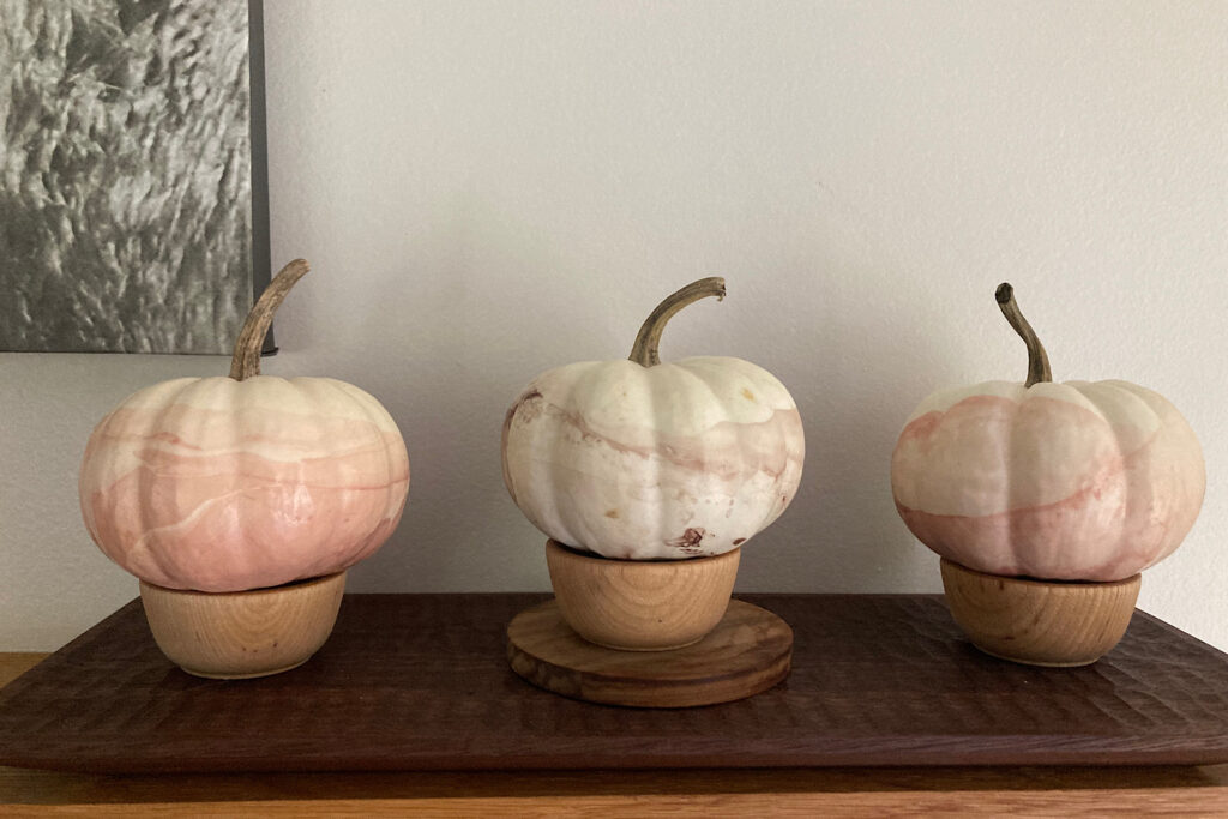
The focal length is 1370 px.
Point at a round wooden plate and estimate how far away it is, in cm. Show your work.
Location: (655, 672)
Edge pixels: (510, 660), (789, 660)
Apparent size = 789 - 510 = 279 px
Real size ≈ 8.7 cm
Depth = focal length × real size / apparent size = 1370 × 8.7 / 279 = 42.7 cm
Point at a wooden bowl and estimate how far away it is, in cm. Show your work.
Location: (242, 625)
Edge pixels: (154, 632), (336, 618)
Apparent size = √((336 - 154)² + (632 - 618)²) = 183 px
Real size ≈ 5.7 cm
Depth = focal length × real size / apparent size = 1370 × 5.7 / 183 = 42.7 cm
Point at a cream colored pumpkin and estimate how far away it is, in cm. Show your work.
Location: (244, 476)
Edge pixels: (82, 497), (405, 455)
Apparent size = √((405 - 82)² + (497 - 455)²) = 326 px
Real size ≈ 9.8 cm
Depth = focal length × real size / apparent size = 1370 × 9.8 / 326 = 41.2 cm
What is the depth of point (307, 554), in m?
0.418
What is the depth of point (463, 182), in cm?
52.9
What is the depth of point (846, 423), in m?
0.548
